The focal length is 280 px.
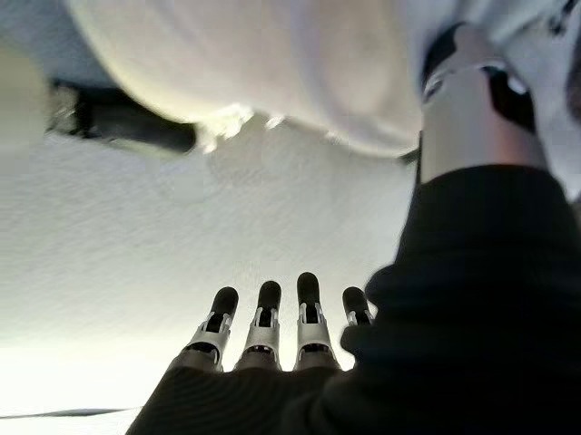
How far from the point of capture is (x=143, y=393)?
1.773ft

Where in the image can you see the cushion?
(272,64)

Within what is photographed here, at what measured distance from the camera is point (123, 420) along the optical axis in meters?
0.518

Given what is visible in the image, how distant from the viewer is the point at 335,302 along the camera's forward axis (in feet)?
1.791

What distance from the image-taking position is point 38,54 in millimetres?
316

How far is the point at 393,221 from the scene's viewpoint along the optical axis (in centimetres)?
49.3

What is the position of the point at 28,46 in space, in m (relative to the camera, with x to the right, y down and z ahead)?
(-0.292, -0.196, 0.311)

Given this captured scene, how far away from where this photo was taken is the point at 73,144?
1.164ft

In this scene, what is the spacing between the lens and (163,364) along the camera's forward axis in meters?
0.522

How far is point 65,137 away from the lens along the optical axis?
350mm
